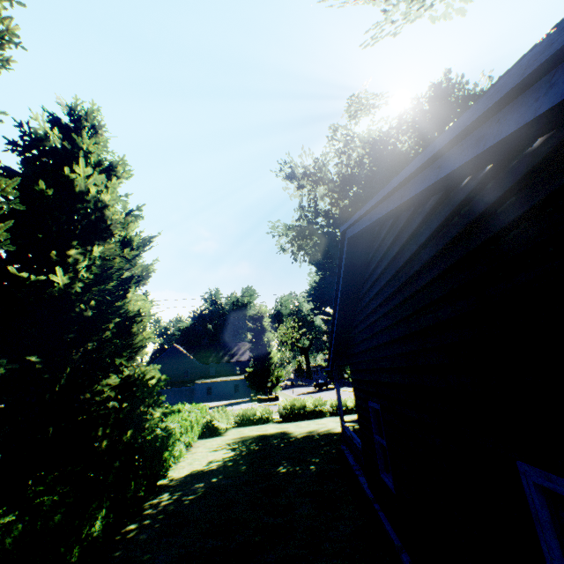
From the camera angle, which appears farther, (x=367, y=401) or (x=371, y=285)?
(x=367, y=401)

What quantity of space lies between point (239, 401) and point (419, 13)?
4701 centimetres

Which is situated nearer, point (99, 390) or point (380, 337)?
point (380, 337)

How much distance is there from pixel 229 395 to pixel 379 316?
51673mm

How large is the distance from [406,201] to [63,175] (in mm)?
10358

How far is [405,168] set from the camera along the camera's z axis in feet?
7.23

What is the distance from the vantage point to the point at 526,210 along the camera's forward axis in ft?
6.09

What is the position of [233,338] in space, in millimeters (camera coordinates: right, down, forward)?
(-11943, 14135, 70125)

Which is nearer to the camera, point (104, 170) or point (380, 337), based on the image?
point (380, 337)

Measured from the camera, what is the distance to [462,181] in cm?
249

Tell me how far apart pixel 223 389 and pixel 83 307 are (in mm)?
48216

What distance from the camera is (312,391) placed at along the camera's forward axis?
171 ft

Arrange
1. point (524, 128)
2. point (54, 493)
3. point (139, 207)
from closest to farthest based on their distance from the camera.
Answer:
point (524, 128) → point (54, 493) → point (139, 207)

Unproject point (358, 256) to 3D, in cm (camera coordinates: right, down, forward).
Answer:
(151, -50, 559)

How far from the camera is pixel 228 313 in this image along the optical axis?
7900cm

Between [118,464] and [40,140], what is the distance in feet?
32.9

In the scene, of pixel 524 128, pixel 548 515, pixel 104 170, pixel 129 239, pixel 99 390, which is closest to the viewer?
pixel 524 128

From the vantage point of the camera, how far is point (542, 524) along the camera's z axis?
198 centimetres

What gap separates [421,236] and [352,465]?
9.71 metres

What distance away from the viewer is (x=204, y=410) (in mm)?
20422

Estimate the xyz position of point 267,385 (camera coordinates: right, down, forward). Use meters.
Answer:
(-2.38, 16.98, 46.25)

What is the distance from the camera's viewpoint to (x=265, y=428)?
1961 centimetres

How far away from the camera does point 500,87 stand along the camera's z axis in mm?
1215
